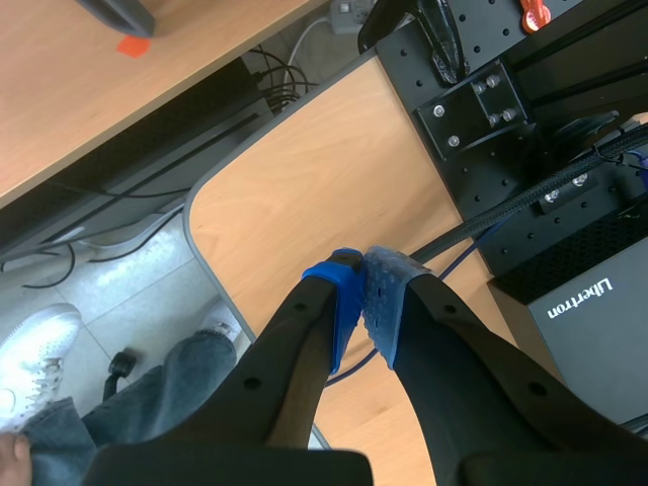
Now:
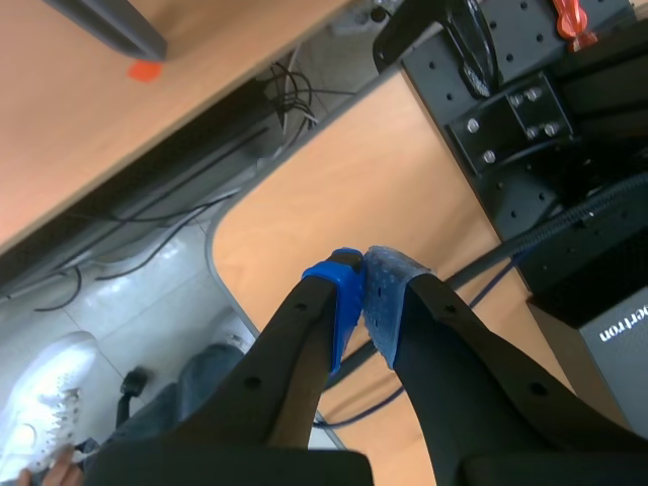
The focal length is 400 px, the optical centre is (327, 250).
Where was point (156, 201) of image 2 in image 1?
[147, 180]
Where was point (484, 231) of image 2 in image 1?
[448, 212]
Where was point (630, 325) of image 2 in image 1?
[576, 304]
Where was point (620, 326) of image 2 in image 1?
[567, 305]
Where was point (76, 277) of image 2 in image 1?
[70, 257]
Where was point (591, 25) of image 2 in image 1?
[552, 19]
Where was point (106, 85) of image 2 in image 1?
[97, 58]
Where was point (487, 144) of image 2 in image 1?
[452, 129]
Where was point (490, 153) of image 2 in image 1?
[455, 138]
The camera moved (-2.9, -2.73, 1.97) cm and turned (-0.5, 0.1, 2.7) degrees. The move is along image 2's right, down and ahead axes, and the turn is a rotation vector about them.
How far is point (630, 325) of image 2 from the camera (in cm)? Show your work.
Match in image 1: (576, 304)
Lens distortion: small
Without the rotation = (576, 304) rotated by (0.5, -0.1, -2.7) degrees = (577, 289)
Parallax in x = 577 − 630 = -53 px
Pixels from centre = 577 − 327 = 250 px
Depth = (focal length × move right − pixels from centre × move ahead) ÷ parallax = (400 × (-2.9) − 250 × 1.97) ÷ (-53) = (-1160 − 492.5) ÷ (-53) = -1652.5 ÷ (-53) = 31.2 cm
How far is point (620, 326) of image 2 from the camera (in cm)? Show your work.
Match in image 1: (567, 305)
Lens distortion: small
Without the rotation = (567, 305) rotated by (0.5, -0.1, -2.7) degrees = (568, 290)
Parallax in x = 568 − 620 = -52 px
Pixels from centre = 568 − 327 = 241 px
Depth = (focal length × move right − pixels from centre × move ahead) ÷ parallax = (400 × (-2.9) − 241 × 1.97) ÷ (-52) = (-1160 − 474.77) ÷ (-52) = -1634.77 ÷ (-52) = 31.4 cm
